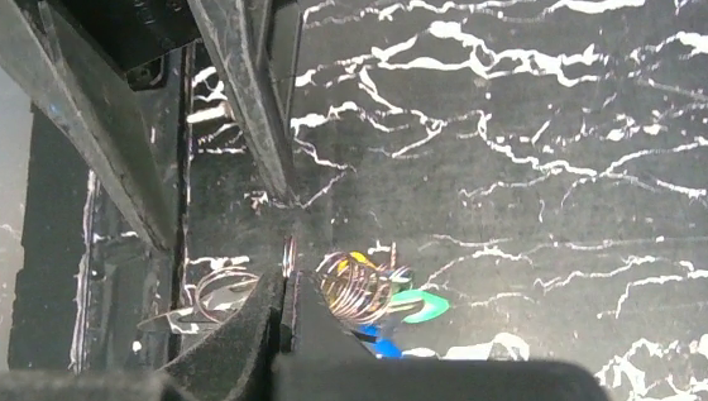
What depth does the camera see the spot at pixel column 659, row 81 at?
0.361 meters

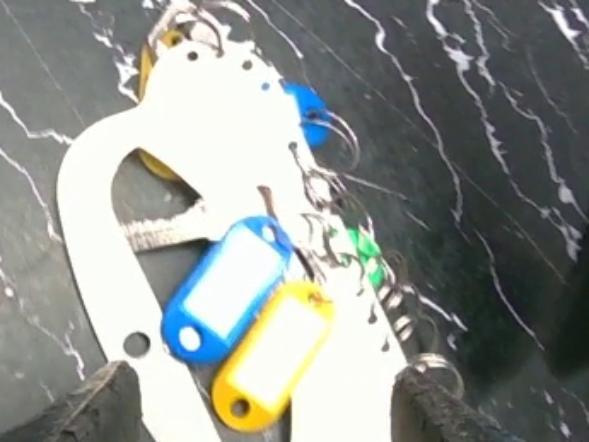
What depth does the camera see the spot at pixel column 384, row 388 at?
0.237 meters

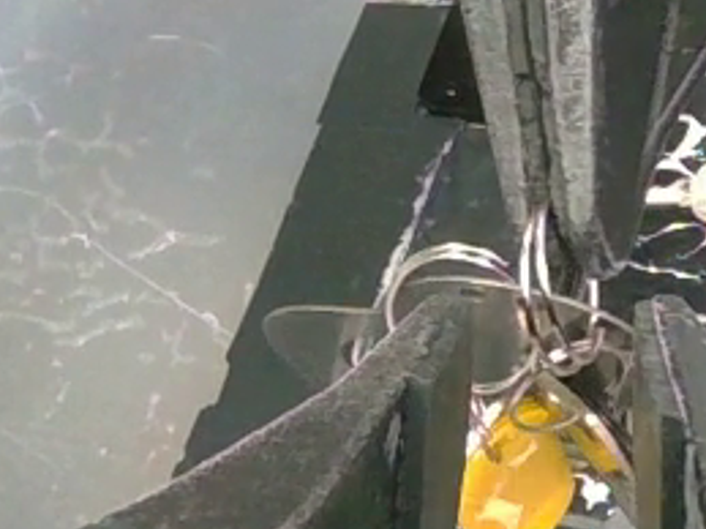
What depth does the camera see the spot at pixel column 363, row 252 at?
0.458 meters

